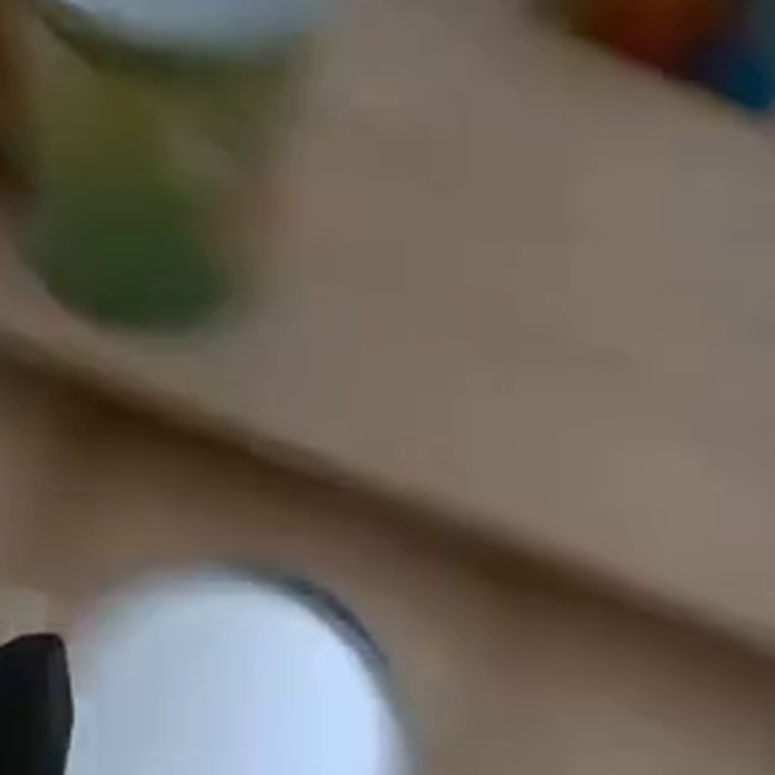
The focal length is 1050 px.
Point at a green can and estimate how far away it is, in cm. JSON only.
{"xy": [155, 59], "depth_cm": 19.5}
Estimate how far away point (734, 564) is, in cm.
29.8
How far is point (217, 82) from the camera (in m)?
0.203
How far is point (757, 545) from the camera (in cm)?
30.3
